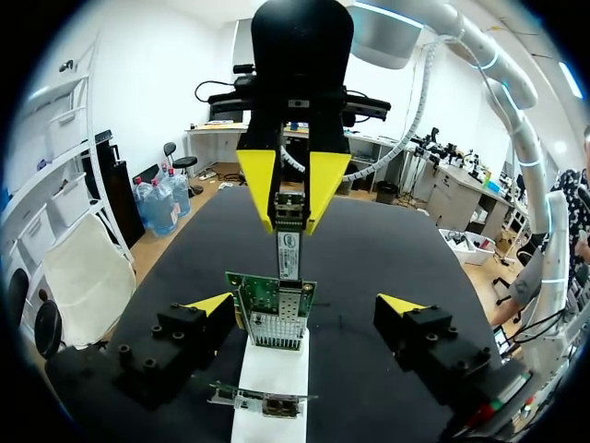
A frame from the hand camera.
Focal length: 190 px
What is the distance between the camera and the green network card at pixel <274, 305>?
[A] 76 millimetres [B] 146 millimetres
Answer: [B]
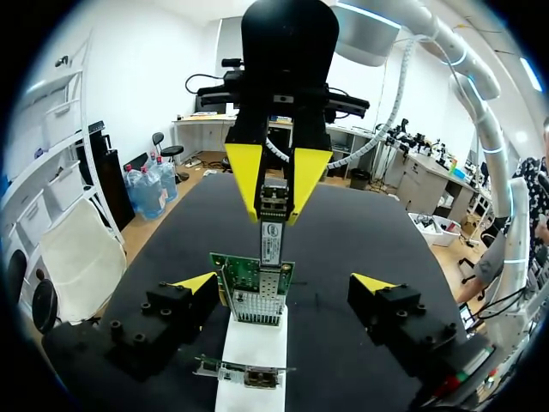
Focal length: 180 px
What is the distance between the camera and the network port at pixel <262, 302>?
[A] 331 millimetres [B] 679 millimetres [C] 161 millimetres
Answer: [C]
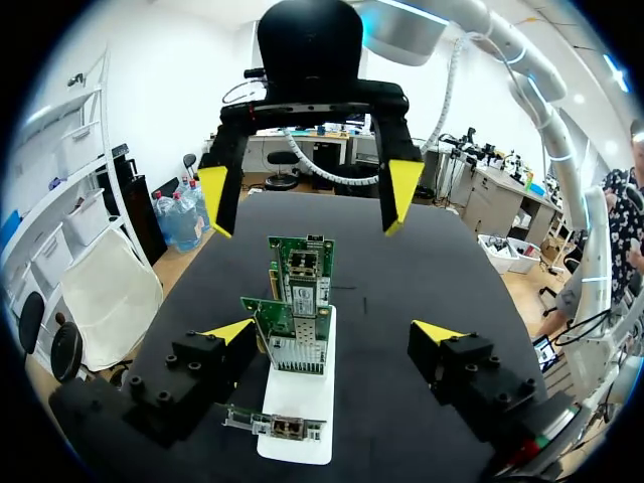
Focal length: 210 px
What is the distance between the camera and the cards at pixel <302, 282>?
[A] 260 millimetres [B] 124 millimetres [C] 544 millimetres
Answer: [B]
